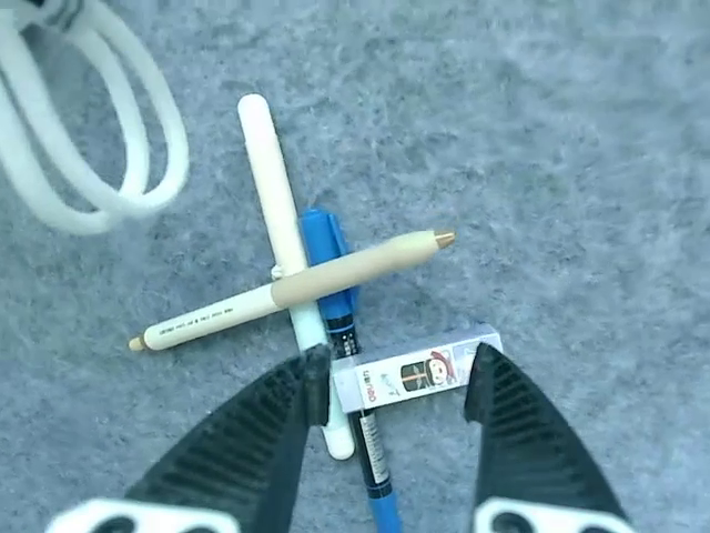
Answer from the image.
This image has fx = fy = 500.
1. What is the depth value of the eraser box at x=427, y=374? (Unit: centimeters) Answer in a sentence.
Its depth is about 17.3 cm.
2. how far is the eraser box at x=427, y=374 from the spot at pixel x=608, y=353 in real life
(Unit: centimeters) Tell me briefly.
Straight line: 6.6 cm.
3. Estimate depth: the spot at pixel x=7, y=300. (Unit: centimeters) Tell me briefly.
Roughly 22.7 cm from the viewpoint.
